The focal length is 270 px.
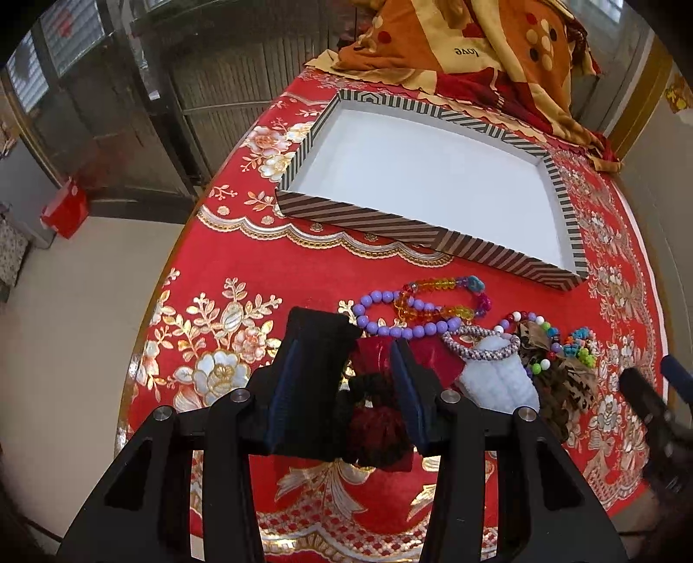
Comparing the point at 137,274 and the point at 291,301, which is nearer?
the point at 291,301

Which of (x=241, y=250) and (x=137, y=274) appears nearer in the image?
(x=241, y=250)

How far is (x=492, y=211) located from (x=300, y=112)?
300 mm

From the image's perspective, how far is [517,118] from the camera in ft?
1.239

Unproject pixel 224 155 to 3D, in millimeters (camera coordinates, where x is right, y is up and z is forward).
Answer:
(-529, 570, 1010)

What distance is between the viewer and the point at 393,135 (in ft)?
1.022

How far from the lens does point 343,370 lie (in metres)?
0.176

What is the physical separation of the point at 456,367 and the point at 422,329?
0.039 m

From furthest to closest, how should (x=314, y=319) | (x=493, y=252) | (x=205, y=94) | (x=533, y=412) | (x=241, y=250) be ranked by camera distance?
(x=205, y=94) → (x=241, y=250) → (x=493, y=252) → (x=314, y=319) → (x=533, y=412)

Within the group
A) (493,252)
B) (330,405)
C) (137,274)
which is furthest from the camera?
(137,274)

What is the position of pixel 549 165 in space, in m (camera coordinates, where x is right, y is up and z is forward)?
(0.302, 0.173, 0.275)

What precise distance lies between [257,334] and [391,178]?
0.691 feet

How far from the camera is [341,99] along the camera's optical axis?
321 mm

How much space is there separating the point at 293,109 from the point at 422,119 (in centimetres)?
19.3

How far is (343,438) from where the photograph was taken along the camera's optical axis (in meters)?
0.155

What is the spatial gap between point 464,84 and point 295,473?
62.0cm

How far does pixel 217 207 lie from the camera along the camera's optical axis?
246mm

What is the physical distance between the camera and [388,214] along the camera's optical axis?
0.685 feet

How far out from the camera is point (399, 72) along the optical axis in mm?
382

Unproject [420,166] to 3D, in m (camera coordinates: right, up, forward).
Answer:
(0.092, 0.139, 0.286)

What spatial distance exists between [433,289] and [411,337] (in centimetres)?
5.2

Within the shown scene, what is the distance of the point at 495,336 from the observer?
17.7 cm

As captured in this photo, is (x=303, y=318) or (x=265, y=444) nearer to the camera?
(x=265, y=444)
